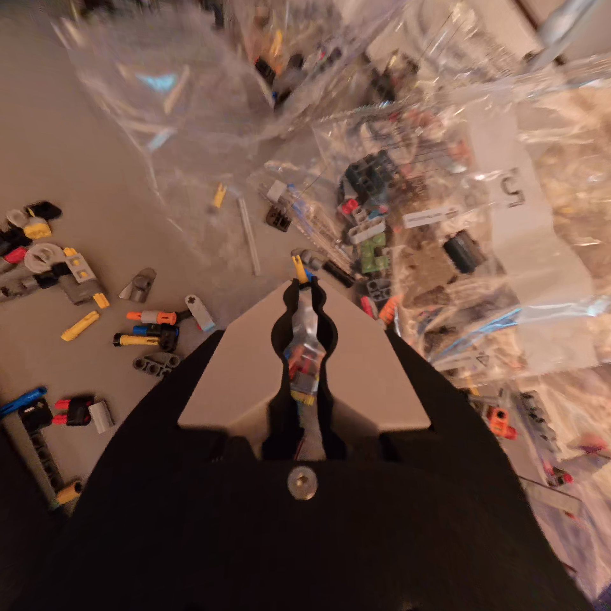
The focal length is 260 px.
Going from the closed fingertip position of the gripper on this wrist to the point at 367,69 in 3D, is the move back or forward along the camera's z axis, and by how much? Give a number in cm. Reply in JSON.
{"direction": "forward", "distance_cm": 4.8}

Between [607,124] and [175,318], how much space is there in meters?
0.309

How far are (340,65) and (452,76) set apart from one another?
113 mm

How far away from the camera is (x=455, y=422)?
0.065m

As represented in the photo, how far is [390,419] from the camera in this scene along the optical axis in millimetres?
65

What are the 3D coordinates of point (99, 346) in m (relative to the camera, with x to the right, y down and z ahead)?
(-0.122, 0.024, 0.151)

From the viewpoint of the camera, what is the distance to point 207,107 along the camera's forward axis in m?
0.183

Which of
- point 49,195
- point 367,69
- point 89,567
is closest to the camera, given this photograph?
point 89,567

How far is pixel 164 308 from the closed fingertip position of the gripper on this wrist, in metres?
0.090

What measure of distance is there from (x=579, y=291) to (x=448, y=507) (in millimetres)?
178

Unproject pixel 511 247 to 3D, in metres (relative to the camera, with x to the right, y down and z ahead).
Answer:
(0.130, -0.037, 0.162)

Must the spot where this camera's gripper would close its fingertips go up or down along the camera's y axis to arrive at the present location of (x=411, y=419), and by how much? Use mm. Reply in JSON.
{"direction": "down", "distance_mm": 44}

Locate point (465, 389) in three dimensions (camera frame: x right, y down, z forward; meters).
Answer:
(0.103, 0.055, 0.166)

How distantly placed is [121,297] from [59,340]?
4.1 cm

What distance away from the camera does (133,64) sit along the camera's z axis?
178 mm

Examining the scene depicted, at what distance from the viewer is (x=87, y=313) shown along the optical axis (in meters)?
0.153

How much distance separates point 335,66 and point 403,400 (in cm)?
19.3

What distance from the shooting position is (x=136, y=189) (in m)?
0.167

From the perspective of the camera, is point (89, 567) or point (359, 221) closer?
point (89, 567)

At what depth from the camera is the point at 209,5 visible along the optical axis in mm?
184

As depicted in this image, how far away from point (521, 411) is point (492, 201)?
14.9 cm

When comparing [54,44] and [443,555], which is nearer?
[443,555]

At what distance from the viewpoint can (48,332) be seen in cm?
14.8

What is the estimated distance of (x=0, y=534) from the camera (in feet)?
0.379

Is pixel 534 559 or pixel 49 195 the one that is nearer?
pixel 534 559

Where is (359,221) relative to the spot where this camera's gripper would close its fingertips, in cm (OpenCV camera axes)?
(3.6, -4.1, 1.9)

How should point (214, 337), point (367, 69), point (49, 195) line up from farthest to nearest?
point (367, 69)
point (49, 195)
point (214, 337)
